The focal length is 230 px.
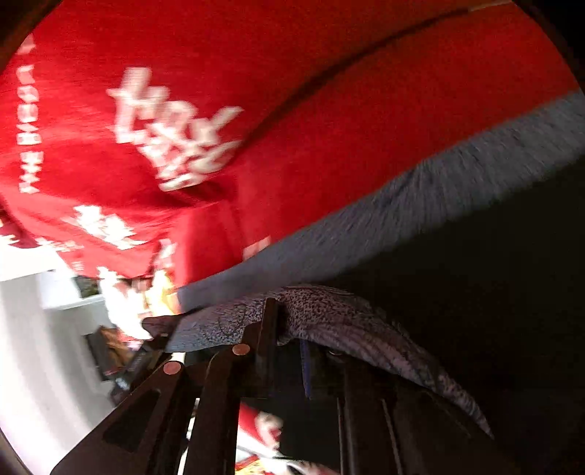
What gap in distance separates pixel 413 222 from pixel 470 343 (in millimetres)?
67

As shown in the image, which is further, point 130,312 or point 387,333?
point 130,312

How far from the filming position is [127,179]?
242mm

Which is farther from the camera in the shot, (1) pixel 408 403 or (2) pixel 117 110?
(2) pixel 117 110

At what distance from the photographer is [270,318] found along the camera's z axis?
9.8cm

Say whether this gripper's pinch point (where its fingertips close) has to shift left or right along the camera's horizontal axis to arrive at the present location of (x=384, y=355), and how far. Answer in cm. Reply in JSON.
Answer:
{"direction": "right", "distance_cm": 3.2}

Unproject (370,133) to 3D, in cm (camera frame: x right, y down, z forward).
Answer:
(5.2, -7.2, 12.1)

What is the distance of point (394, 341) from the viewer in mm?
70

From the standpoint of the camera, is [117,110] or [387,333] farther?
[117,110]

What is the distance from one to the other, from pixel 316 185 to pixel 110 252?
92.3cm

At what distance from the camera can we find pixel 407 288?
0.099 metres

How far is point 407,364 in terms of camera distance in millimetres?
61

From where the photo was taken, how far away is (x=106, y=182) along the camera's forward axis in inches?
9.12

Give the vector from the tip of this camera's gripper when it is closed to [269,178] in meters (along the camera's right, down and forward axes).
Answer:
(-0.017, -0.099, 0.066)

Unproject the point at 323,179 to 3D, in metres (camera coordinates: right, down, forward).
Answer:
(0.026, -0.049, 0.156)

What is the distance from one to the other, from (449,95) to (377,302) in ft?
0.408

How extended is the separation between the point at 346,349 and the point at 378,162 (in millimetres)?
107

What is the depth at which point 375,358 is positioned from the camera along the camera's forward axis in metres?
0.067

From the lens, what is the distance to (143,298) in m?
0.869

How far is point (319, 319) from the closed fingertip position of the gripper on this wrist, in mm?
40

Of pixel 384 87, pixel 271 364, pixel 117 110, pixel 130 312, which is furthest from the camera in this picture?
pixel 130 312

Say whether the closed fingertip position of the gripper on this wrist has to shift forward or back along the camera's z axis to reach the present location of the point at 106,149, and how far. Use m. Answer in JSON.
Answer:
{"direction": "forward", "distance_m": 0.068}

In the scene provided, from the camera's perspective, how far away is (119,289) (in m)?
0.910

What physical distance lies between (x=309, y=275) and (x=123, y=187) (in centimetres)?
28.4

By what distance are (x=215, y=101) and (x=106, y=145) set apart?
0.579 ft

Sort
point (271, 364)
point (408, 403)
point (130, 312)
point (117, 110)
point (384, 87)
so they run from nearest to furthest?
point (408, 403) → point (271, 364) → point (384, 87) → point (117, 110) → point (130, 312)

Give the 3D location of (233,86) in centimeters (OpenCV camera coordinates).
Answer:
(-4.0, -11.9, 13.1)
